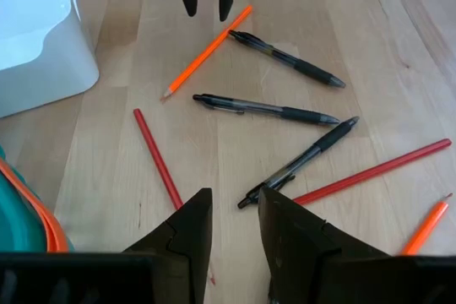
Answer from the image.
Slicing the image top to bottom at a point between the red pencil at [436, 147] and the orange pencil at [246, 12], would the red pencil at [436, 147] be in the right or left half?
right
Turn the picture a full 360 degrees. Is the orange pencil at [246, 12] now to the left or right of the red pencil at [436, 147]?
left
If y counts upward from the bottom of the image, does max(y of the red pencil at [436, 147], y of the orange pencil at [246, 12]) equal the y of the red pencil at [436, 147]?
no
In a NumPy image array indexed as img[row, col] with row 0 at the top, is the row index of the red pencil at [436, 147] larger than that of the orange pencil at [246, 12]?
yes
